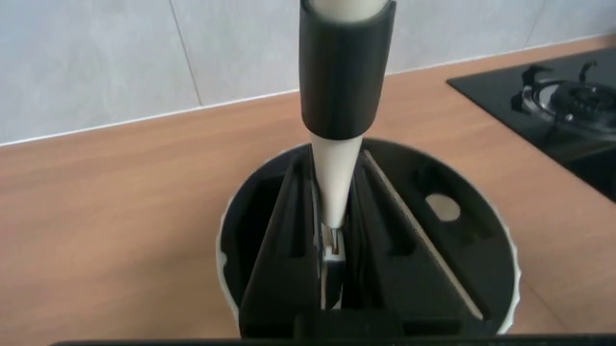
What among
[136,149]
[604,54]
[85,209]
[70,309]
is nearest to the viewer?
[70,309]

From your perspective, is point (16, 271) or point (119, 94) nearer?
point (16, 271)

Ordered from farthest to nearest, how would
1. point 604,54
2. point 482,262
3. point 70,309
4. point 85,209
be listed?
point 604,54 → point 85,209 → point 70,309 → point 482,262

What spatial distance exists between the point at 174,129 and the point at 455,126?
512 mm

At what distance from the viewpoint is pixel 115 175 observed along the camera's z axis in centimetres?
46.3

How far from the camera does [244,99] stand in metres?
0.638

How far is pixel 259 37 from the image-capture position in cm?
57.1

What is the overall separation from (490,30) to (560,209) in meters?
0.517

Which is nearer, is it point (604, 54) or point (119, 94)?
point (119, 94)

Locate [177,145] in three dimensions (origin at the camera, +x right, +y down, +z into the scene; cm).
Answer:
(-21.8, -5.2, 52.1)

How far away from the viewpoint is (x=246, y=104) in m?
0.623

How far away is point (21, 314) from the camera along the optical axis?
310mm

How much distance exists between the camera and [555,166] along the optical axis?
1.590 ft

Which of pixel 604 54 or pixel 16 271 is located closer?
pixel 16 271

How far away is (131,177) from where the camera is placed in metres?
0.462

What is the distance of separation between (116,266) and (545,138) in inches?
25.38

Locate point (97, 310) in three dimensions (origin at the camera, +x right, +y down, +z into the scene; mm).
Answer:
(-215, 138, 314)

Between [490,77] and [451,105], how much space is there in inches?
5.80

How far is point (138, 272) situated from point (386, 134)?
1.402 ft

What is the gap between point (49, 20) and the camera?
1.491ft

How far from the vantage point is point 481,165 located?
486 mm

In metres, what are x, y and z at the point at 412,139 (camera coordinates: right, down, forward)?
(0.181, -0.063, 0.536)

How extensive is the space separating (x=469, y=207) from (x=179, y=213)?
357 mm
